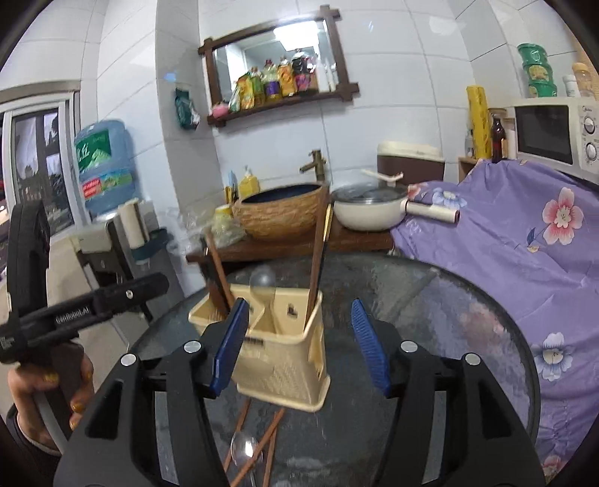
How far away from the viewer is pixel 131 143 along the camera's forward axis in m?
0.768

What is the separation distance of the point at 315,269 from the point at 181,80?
1.136 metres

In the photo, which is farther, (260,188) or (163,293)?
(260,188)

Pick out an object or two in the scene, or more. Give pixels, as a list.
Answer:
- metal spoon [243,447]

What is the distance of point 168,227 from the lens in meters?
0.894

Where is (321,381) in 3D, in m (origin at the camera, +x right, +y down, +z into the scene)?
(0.028, 0.178, 0.253)

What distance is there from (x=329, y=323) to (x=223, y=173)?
1.053 m

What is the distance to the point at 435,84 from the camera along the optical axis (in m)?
0.802

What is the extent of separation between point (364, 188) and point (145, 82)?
104.5 centimetres

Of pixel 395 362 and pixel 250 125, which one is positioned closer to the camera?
pixel 395 362

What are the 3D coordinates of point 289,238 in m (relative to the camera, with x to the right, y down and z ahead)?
(-0.036, -0.010, 0.821)

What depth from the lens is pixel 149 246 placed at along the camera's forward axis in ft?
2.449

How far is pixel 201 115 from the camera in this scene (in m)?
0.989

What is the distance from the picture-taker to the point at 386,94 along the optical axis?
885 mm

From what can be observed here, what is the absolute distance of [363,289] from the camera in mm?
483

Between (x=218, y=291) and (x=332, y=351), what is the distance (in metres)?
0.207

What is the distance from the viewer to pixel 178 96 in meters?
0.771

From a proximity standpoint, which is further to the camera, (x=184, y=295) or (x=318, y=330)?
(x=184, y=295)
